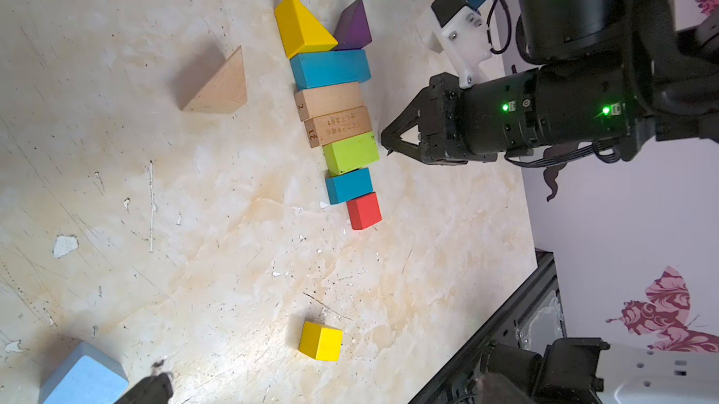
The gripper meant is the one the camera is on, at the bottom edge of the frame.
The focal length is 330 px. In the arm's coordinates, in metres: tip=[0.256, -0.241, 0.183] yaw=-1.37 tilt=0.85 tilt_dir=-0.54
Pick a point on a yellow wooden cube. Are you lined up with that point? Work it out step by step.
Yellow wooden cube: at (319, 345)
Where the gripper would land if lowered vertically: (167, 313)
Error right in the picture ≈ 0.115 m
Error up in the picture ≈ -0.034 m
Picture right, in the arm's axes = (cos(yaw), sin(yaw)) = (cos(-1.37), sin(-1.37)) = (0.199, -0.980)
Picture up, in the arm's axes = (-sin(yaw), cos(yaw)) = (0.980, 0.199)
Move = error right * picture right + error up * picture up = 0.115 * (0.199, -0.980) + (-0.034) * (0.980, 0.199) = (-0.010, -0.119) m
Target = tip + move = (0.256, -0.241) + (-0.010, -0.119) = (0.246, -0.360) m
Distance to move = sqrt((-0.010)^2 + (-0.119)^2) = 0.119 m
Lined up (within 0.02 m)? 0.119 >= 0.02, so no
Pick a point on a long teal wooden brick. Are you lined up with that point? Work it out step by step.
Long teal wooden brick: at (329, 68)
Where the gripper would land if lowered vertically: (167, 313)
Error right in the picture ≈ 0.129 m
Error up in the picture ≈ 0.200 m
Picture right, in the arm's axes = (cos(yaw), sin(yaw)) = (cos(-1.37), sin(-1.37)) = (0.199, -0.980)
Picture up, in the arm's axes = (-sin(yaw), cos(yaw)) = (0.980, 0.199)
Move = error right * picture right + error up * picture up = 0.129 * (0.199, -0.980) + 0.200 * (0.980, 0.199) = (0.222, -0.087) m
Target = tip + move = (0.256, -0.241) + (0.222, -0.087) = (0.478, -0.328) m
Distance to move = sqrt(0.222^2 + (-0.087)^2) = 0.238 m
Lined up (within 0.02 m)? 0.238 >= 0.02, so no
